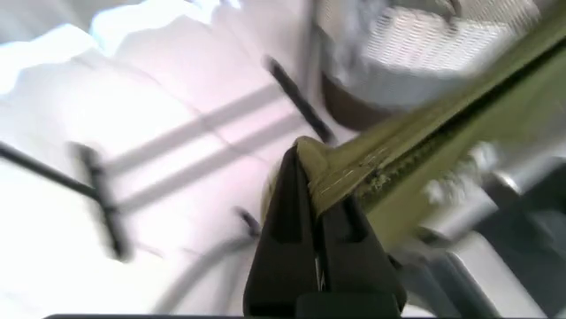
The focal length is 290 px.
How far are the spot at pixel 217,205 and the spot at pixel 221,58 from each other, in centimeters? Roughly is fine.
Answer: 60 centimeters
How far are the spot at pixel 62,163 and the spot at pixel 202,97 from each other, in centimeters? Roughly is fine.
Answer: 52 centimeters
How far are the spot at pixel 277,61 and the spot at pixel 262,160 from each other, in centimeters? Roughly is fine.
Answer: 44 centimeters
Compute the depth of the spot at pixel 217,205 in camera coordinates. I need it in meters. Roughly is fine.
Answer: 0.89 meters
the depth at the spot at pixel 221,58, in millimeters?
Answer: 1141 millimeters
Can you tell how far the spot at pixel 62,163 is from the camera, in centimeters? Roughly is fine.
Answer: 94 centimeters
